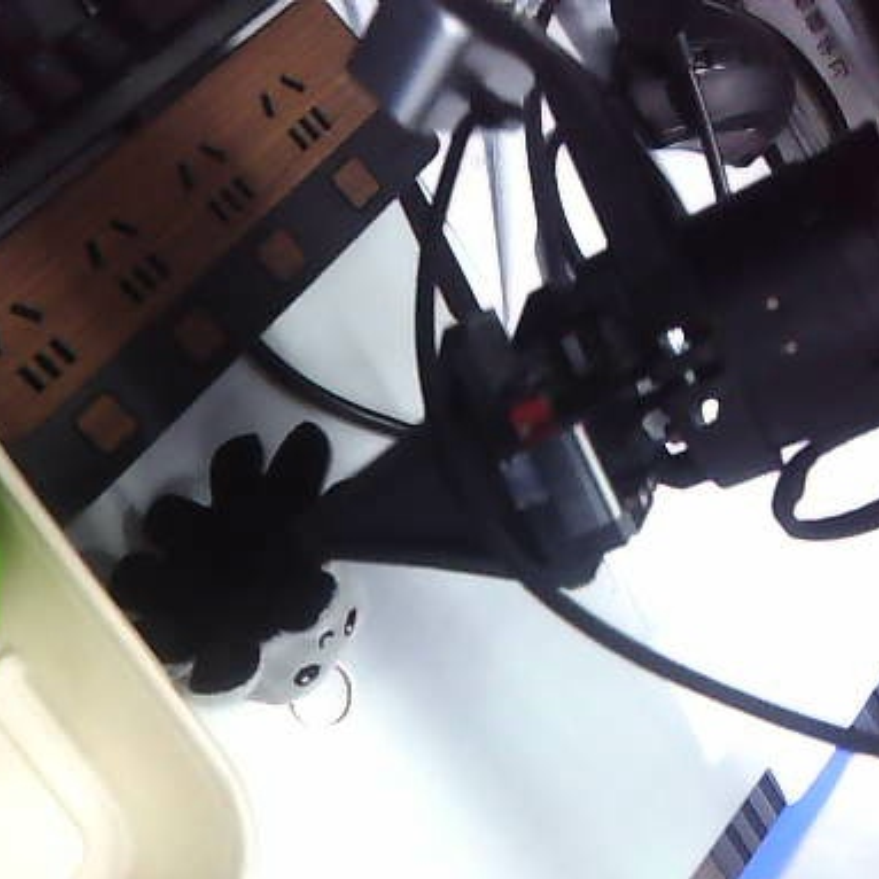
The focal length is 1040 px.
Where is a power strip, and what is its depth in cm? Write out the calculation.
Location: (106, 310)
Opposite edges: (99, 160), (253, 334)
Span in the image = √((253 − 99)² + (334 − 160)²) = 232 px
True span ≈ 6.7 cm
Depth = focal length × true span ÷ span in the image = 1040 × 6.7 ÷ 232 = 30.0 cm
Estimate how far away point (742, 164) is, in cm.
52.2
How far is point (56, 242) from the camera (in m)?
0.30
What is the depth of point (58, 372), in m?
0.29
